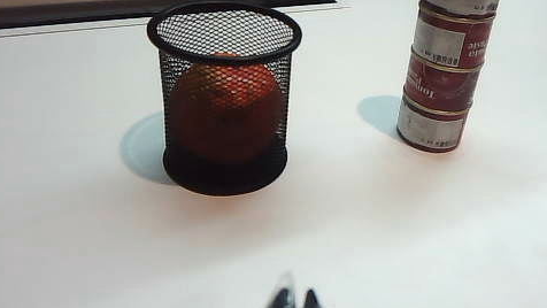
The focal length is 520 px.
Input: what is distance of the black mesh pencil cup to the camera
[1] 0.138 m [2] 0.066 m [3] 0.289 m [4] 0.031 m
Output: [3]
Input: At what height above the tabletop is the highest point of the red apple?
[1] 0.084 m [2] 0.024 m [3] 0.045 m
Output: [1]
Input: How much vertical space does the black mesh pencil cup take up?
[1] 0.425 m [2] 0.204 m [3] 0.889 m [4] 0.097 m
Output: [4]
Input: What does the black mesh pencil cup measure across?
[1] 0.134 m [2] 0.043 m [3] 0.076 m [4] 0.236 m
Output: [3]
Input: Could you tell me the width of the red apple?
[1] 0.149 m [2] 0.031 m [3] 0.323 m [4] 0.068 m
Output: [4]
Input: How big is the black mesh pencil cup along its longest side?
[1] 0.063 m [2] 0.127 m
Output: [2]
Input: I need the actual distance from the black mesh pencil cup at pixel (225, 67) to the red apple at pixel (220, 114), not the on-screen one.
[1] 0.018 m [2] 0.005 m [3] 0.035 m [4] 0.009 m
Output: [3]
